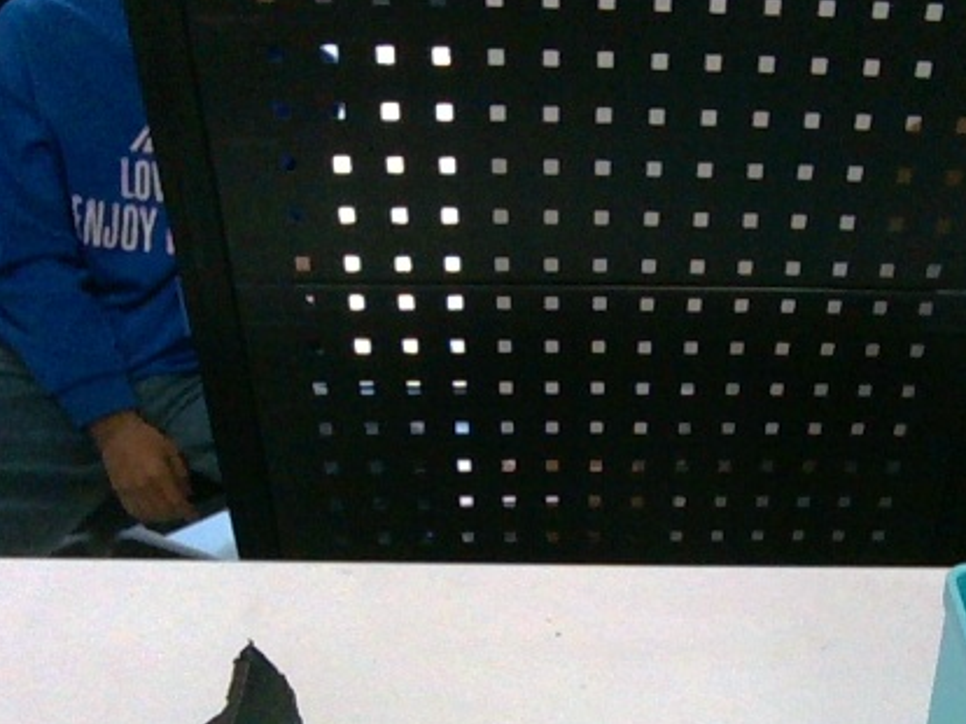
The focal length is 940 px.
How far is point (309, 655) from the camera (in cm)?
47.8
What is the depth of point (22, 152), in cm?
101.1
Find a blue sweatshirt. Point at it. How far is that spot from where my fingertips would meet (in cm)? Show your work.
Where the fingertips would meet: pixel (694, 712), depth: about 10.0 cm
Blue sweatshirt: pixel (73, 288), depth: about 108.8 cm
Forward = object depth - fingertip depth = 108.8 - 10.0 = 98.8 cm
Right of the fingertips: about -64.0 cm
Down from the fingertips: about -27.3 cm
Total distance = sqrt(forward^2 + right^2 + down^2) = sqrt(98.8^2 + (-64.0)^2 + (-27.3)^2) = 120.8 cm
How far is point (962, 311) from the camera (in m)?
0.743
